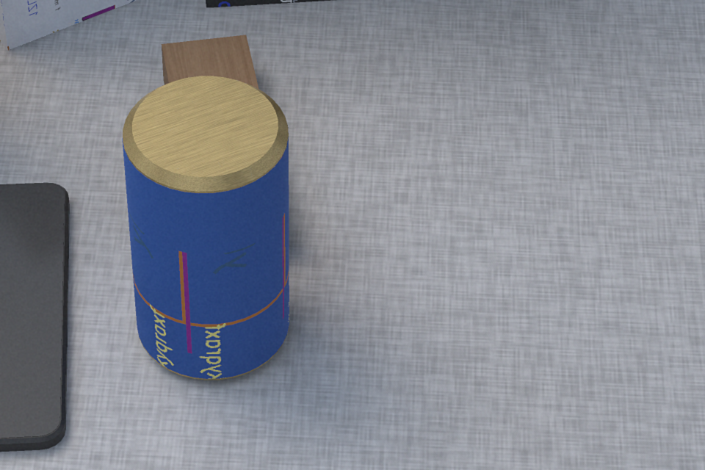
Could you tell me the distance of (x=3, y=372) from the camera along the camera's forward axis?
94.9cm

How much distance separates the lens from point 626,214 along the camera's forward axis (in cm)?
103.2

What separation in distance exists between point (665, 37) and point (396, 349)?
247mm

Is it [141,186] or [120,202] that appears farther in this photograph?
[120,202]

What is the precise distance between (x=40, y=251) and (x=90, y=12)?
0.546 feet

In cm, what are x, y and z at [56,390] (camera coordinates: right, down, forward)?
(-12.4, 6.5, 94.3)

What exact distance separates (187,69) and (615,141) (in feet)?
0.67

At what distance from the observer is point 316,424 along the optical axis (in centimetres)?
94.4

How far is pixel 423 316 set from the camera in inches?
38.84

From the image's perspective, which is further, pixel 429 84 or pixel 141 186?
pixel 429 84

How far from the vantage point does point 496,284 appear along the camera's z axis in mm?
1000

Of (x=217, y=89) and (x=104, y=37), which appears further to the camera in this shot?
(x=104, y=37)

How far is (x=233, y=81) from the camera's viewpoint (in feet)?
2.98

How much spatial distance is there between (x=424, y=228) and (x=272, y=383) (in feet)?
0.38

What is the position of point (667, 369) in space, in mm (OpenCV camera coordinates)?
(136, 58, 968)

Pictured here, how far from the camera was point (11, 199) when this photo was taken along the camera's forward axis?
102.0cm

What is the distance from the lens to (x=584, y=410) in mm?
952
